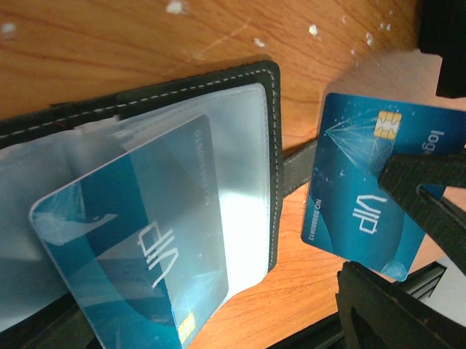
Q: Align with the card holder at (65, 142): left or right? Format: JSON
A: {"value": "left"}
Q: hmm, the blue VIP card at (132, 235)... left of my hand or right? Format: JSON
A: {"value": "left"}
